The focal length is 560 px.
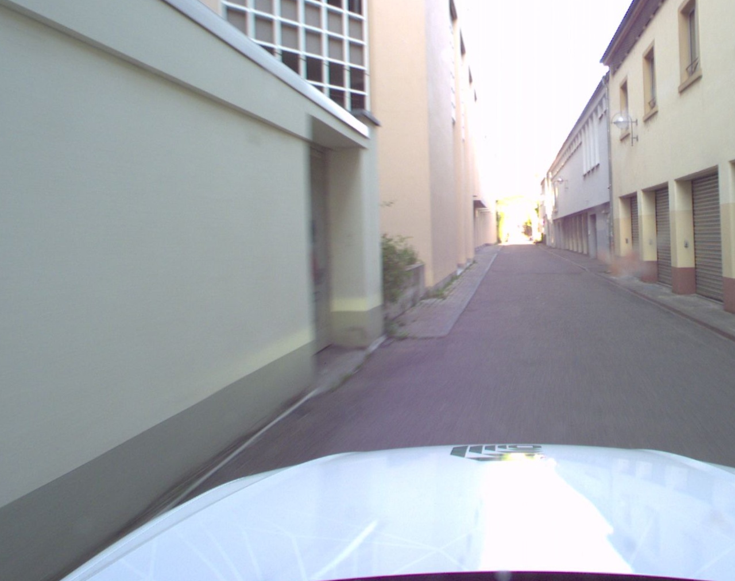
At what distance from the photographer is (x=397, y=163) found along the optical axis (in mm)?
13245

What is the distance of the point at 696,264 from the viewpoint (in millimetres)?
12315

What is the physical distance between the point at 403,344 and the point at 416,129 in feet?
22.7

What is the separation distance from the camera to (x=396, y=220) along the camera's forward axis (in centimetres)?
1337

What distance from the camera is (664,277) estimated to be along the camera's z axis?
1509 centimetres

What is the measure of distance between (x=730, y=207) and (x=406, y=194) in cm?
711

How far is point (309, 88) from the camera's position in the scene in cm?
554

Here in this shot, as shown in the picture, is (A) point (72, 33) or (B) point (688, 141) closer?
(A) point (72, 33)

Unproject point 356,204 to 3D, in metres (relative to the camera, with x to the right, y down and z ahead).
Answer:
(-0.09, -1.15, 7.60)

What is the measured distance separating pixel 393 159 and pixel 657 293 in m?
7.31

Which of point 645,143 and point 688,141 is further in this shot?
point 645,143

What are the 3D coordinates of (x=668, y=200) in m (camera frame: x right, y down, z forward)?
(7.64, -2.23, 12.84)

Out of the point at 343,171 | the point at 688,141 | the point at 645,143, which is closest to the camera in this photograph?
the point at 343,171

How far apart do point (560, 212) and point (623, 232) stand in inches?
957

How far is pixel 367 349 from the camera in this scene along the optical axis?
741 centimetres

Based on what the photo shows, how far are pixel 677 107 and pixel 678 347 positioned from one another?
25.4 feet

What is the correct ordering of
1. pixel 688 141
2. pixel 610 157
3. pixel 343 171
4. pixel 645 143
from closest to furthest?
pixel 343 171, pixel 688 141, pixel 645 143, pixel 610 157

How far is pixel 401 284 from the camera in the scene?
34.8ft

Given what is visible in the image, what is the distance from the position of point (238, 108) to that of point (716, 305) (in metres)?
10.3

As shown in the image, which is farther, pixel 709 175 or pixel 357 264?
pixel 709 175

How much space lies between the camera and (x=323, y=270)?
7.59m

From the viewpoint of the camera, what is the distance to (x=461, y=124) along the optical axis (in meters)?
25.5

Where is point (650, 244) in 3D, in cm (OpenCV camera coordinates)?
(870, -134, 1571)
